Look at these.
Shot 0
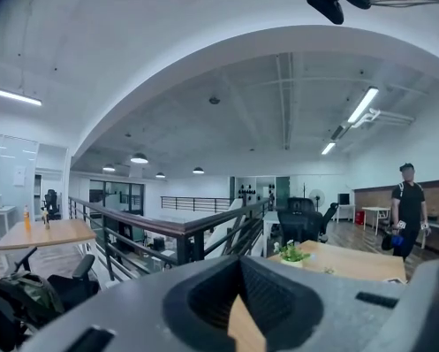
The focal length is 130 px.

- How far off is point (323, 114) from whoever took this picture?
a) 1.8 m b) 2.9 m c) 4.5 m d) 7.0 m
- b) 2.9 m
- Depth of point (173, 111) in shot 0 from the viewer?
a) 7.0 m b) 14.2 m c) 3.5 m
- c) 3.5 m
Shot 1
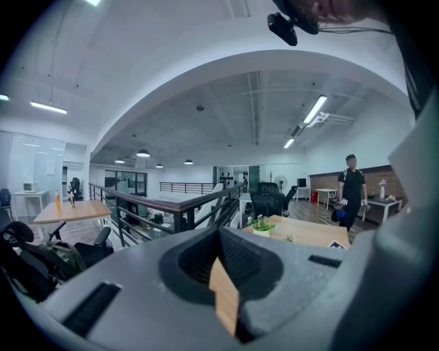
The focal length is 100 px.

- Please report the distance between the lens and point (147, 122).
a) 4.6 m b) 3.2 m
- b) 3.2 m
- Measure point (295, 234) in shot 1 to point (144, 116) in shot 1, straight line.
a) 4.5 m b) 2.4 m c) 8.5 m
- a) 4.5 m
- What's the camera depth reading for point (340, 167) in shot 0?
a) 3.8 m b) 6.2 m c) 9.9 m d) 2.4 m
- a) 3.8 m
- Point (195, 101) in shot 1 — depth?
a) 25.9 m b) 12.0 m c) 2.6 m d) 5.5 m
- c) 2.6 m
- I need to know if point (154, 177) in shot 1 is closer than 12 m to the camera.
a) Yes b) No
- a) Yes
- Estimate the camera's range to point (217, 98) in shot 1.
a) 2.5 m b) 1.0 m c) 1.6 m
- a) 2.5 m
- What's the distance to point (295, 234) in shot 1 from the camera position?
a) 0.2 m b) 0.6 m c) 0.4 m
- b) 0.6 m
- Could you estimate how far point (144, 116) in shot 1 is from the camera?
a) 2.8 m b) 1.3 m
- a) 2.8 m
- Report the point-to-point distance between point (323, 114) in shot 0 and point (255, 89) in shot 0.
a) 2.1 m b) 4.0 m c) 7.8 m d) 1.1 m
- a) 2.1 m
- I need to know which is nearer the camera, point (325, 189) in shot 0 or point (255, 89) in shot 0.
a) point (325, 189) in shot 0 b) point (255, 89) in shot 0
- b) point (255, 89) in shot 0
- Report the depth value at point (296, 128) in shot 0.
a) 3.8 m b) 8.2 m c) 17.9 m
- a) 3.8 m
